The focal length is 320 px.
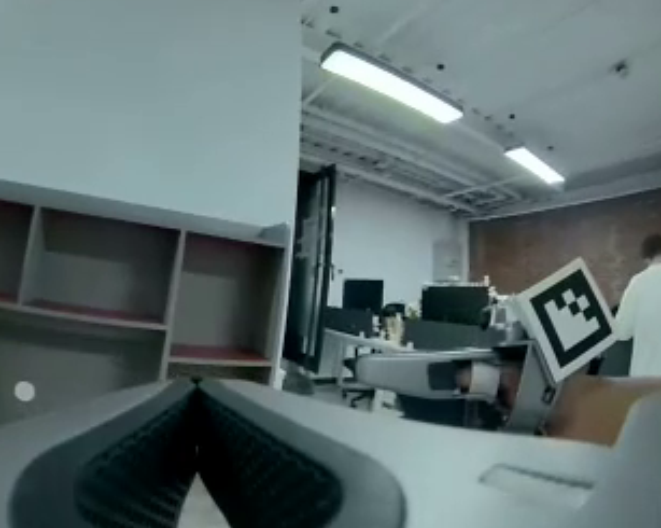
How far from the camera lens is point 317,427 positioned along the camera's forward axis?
84 millimetres

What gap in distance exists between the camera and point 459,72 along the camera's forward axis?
2.373 m

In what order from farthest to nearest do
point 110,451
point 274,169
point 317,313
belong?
point 317,313 → point 274,169 → point 110,451

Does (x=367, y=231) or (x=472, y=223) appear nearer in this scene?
(x=367, y=231)

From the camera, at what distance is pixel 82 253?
22.58 inches

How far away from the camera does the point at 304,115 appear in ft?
8.927

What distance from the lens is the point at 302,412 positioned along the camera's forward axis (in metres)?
0.093

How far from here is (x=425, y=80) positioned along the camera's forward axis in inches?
98.20

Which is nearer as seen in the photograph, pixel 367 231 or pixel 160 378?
pixel 160 378

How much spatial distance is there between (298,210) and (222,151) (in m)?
3.166

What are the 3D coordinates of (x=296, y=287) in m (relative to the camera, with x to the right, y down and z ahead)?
(-0.384, 0.277, 3.836)

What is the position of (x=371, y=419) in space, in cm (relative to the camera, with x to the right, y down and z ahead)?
(1.3, 4.2, 9.2)

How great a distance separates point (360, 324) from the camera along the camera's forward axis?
3.324 metres

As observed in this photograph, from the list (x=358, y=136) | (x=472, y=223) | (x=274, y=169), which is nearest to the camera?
(x=274, y=169)

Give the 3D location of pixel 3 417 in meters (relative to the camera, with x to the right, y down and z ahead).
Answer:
(-0.674, 0.392, 0.454)

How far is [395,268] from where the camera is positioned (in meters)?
4.394

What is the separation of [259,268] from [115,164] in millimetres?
451

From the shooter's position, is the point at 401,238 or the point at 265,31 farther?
the point at 401,238

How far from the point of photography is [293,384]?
3610mm

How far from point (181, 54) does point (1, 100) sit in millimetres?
510

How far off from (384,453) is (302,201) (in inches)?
154.54

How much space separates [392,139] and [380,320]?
1.727 metres

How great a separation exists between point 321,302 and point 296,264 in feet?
2.151
